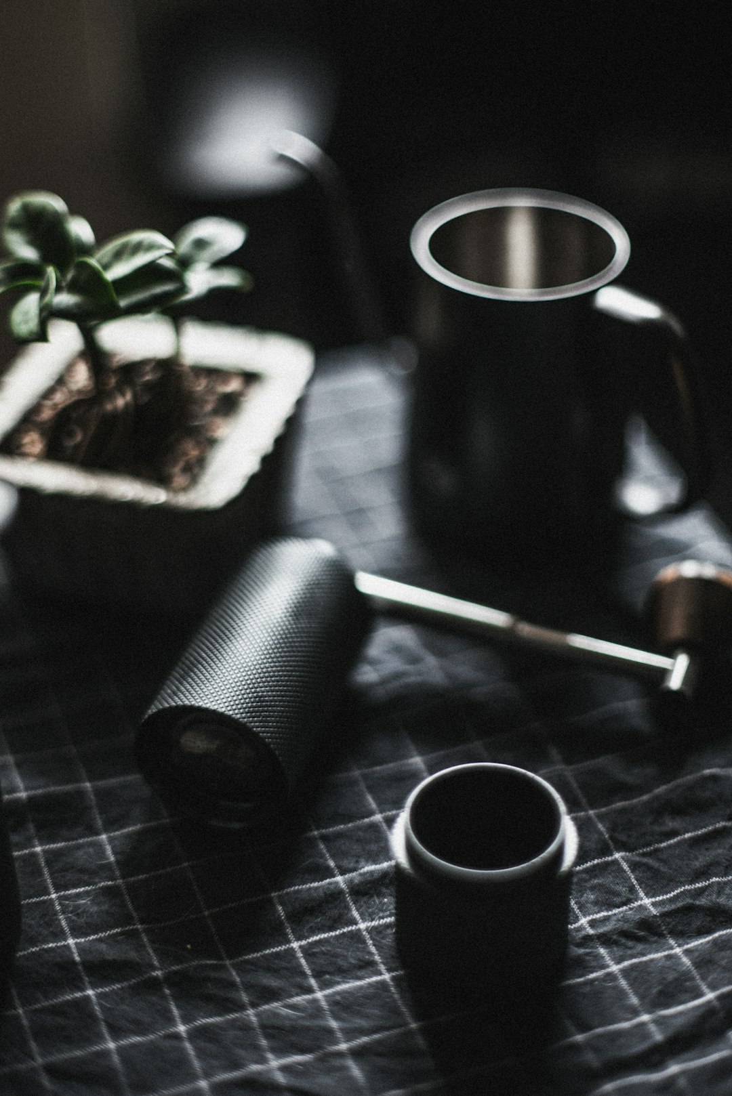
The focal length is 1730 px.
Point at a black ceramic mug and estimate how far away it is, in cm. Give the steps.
Pixel: (535, 376)
Endpoints: (519, 189), (556, 553)
Apparent size = √((556 − 519)² + (553 − 189)²) = 366 px
True size ≈ 13.4 cm
Depth = focal length × true size / apparent size = 1730 × 13.4 / 366 = 63.3 cm
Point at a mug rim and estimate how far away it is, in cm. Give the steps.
Pixel: (517, 200)
Endpoints: (409, 237), (629, 246)
Apparent size = √((629 − 409)² + (246 − 237)²) = 220 px
True size ≈ 8.1 cm
Depth = focal length × true size / apparent size = 1730 × 8.1 / 220 = 63.7 cm
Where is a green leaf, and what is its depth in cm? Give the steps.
Pixel: (132, 252)
Endpoints: (99, 264), (170, 240)
Apparent size = √((170 − 99)² + (264 − 240)²) = 75 px
True size ≈ 2.5 cm
Depth = focal length × true size / apparent size = 1730 × 2.5 / 75 = 57.7 cm
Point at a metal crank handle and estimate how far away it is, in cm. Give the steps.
Pixel: (529, 634)
Endpoints: (354, 581), (694, 679)
Apparent size = √((694 − 354)² + (679 − 581)²) = 354 px
True size ≈ 12.6 cm
Depth = focal length × true size / apparent size = 1730 × 12.6 / 354 = 61.6 cm
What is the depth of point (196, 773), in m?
0.554
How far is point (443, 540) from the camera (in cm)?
67.2
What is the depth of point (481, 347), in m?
0.617
